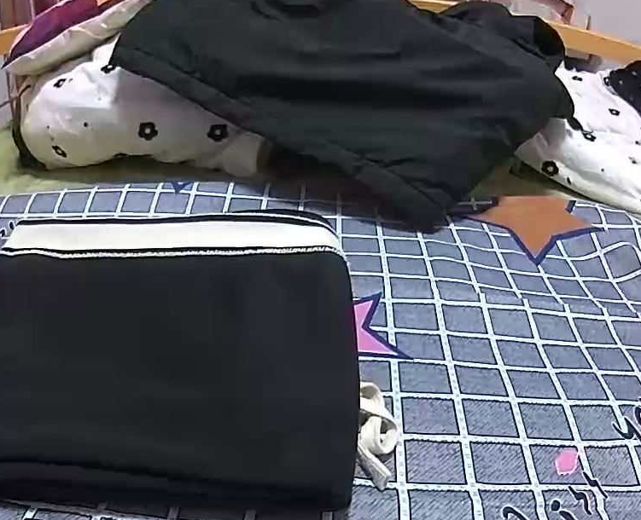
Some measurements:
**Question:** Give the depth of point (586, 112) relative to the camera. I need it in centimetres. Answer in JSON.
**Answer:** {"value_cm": 92.9}

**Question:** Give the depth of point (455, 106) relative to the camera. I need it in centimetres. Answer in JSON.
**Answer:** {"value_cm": 57.5}

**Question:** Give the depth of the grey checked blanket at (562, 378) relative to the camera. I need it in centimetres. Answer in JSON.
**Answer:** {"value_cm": 36.9}

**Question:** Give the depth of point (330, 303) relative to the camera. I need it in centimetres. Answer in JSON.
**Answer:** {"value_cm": 34.8}

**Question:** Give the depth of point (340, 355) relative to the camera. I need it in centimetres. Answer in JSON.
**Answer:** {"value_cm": 31.1}

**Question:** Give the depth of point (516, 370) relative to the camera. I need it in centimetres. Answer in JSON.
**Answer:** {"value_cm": 37.8}

